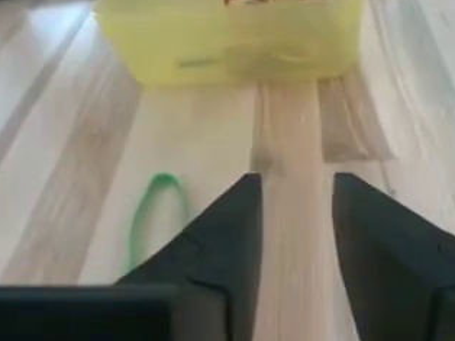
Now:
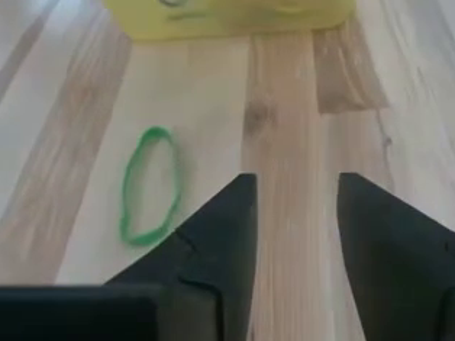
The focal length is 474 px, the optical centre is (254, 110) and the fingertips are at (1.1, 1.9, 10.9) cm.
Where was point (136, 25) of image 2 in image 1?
[147, 71]
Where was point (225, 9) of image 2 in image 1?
[233, 58]
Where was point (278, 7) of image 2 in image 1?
[285, 58]
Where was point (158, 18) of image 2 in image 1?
[168, 64]
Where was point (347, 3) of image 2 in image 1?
[351, 55]
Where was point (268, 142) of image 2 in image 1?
[274, 190]
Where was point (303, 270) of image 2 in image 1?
[308, 322]
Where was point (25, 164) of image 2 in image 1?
[34, 209]
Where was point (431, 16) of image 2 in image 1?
[432, 68]
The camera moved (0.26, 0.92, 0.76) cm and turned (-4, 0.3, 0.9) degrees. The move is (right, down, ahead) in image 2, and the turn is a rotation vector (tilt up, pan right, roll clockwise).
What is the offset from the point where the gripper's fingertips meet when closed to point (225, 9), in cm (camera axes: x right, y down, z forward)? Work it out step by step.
Match in image 1: (233, 58)
Lens distortion: small
Without the rotation = (233, 58) rotated by (4, -0.3, -0.9) degrees = (229, 25)
Parallax in y = 25 - 9 = 16 px
Pixels from centre = 25 - 110 = -85 px
Depth = (focal length * move down - pixels from centre * move ahead) / parallax = (474 * 0.92 - (-85) * 0.76) / 16 = (436.08 - (-64.6)) / 16 = 500.68 / 16 = 31.3 cm
Right of the camera = (x - centre x) * depth / focal length = (225 - 254) * 31.3 / 474 = -1.9 cm
Down from the camera = (y - centre y) * depth / focal length = (9 - 110) * 31.3 / 474 = -6.7 cm
From the fingertips = (right, down, depth) - fingertips = (-1.9, -6.7, 31.3) - (1.1, 1.9, 10.9) = (-3.0, -8.6, 20.4) cm
Would closing now pinch that exact spot? no
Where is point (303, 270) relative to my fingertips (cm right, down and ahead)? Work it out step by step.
Match in image 1: (308, 322)
Lens distortion: small, but the parallax is too slight for a reliable depth
Estimated depth ≈ 20.7 cm
Right of the camera = (x - centre x) * depth / focal length = (303 - 254) * 20.7 / 474 = 2.1 cm
Down from the camera = (y - centre y) * depth / focal length = (270 - 110) * 20.7 / 474 = 7.0 cm
From the fingertips = (right, down, depth) - fingertips = (2.1, 7.0, 20.7) - (1.1, 1.9, 10.9) = (1.0, 5.1, 9.8) cm
Would closing now pinch that exact spot? no
